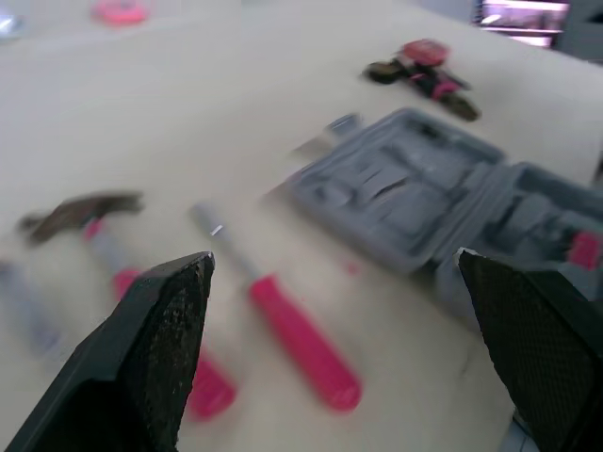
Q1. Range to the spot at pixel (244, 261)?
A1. 24.7 centimetres or so.

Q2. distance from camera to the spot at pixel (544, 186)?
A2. Depth: 33.2 centimetres.

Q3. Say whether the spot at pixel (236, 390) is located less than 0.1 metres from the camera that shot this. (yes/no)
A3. No

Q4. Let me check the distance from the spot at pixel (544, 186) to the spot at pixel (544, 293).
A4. My estimate is 31.9 centimetres.

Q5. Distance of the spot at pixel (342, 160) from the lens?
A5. Its depth is about 32.9 centimetres.

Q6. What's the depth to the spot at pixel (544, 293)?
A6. The spot at pixel (544, 293) sits about 6.9 centimetres away.

